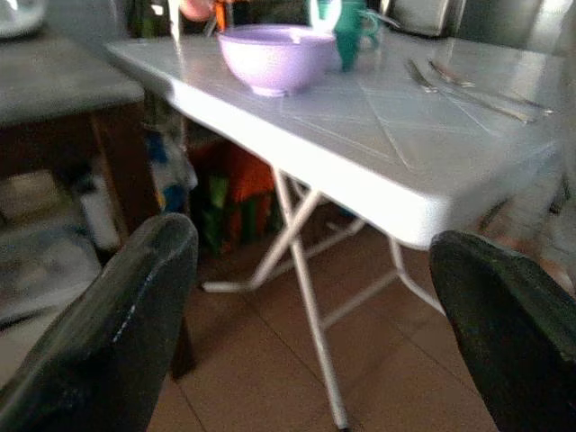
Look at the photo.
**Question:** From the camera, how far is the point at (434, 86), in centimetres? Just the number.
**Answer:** 51.3

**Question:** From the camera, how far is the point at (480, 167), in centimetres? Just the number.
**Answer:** 30.9

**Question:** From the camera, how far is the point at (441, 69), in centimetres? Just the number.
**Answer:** 52.5

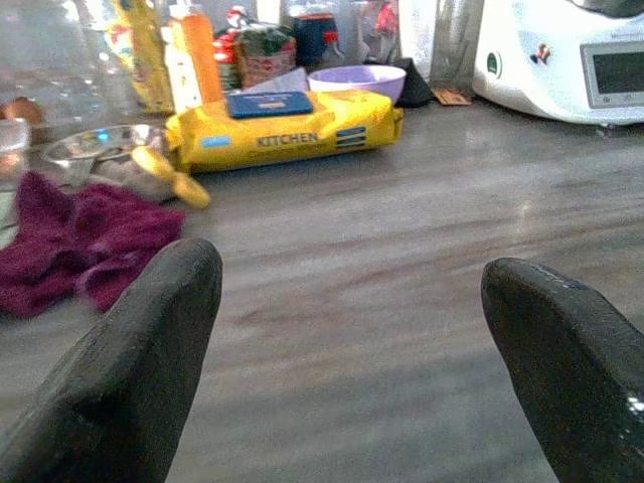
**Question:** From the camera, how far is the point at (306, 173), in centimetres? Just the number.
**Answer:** 42.4

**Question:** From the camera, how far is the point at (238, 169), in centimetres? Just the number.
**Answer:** 44.2

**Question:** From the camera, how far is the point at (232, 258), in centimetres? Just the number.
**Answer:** 30.0

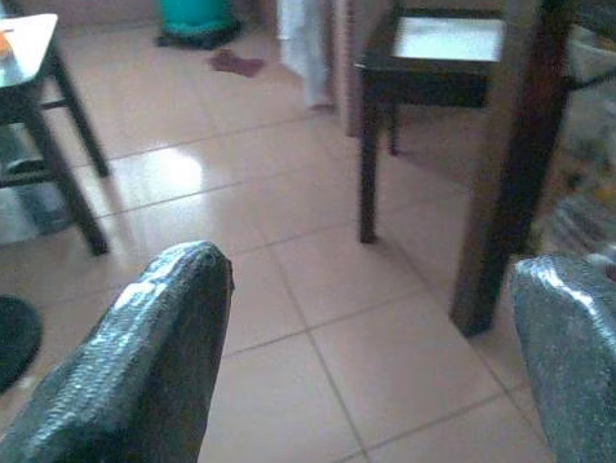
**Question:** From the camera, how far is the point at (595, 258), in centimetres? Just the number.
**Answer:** 93.2

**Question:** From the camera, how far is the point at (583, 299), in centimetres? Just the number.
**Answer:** 7.2

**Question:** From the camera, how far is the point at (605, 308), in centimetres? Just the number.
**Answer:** 6.9

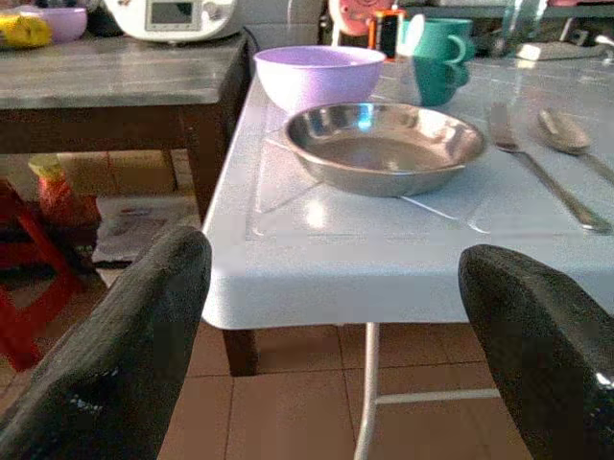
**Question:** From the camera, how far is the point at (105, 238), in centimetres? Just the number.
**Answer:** 100.3

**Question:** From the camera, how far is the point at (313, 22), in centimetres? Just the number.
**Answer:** 105.1

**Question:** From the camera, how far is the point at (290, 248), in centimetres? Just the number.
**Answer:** 22.4

